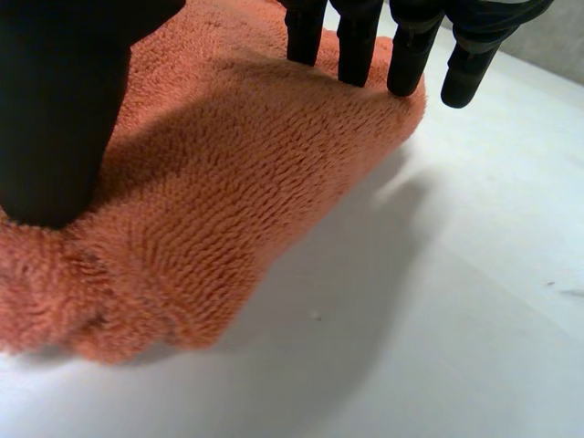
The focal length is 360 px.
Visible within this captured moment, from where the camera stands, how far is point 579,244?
0.193 metres

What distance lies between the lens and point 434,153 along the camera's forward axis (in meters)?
0.231

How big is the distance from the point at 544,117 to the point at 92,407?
42.1cm

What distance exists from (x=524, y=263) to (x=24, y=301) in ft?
0.649

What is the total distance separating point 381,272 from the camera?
0.479ft

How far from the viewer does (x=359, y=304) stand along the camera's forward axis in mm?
132

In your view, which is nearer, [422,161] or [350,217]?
[350,217]

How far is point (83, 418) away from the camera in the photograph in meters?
0.093

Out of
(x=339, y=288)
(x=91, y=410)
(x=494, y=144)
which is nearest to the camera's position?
(x=91, y=410)

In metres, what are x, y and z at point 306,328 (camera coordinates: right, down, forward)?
(0.006, 0.038, 0.121)

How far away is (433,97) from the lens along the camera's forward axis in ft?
1.020

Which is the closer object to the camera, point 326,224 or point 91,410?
point 91,410

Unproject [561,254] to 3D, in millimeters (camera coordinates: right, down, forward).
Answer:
(139, 19, 182)

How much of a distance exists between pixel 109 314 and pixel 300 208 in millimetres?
66

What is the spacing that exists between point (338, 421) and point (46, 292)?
0.290 feet

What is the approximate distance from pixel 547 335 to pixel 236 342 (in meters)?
0.121

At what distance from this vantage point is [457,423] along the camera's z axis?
0.107 metres

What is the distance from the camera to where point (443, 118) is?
279 mm

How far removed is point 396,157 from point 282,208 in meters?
0.123

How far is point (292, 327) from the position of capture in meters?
0.120

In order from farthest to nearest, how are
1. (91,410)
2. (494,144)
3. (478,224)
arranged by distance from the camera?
(494,144), (478,224), (91,410)

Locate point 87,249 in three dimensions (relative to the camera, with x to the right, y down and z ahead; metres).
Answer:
(-0.057, 0.009, 0.101)

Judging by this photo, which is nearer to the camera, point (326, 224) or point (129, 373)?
point (129, 373)
